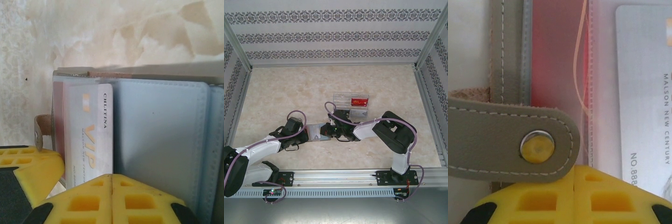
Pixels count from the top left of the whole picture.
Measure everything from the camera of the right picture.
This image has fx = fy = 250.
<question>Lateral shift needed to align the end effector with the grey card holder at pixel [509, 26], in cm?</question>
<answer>2.2 centimetres left</answer>
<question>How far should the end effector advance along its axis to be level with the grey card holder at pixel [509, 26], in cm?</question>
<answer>~1.6 centimetres</answer>
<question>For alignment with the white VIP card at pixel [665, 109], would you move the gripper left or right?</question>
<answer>right</answer>
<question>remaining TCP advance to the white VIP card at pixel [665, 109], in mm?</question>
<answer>~20 millimetres</answer>
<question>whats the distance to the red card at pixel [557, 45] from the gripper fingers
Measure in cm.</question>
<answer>~4.9 centimetres</answer>
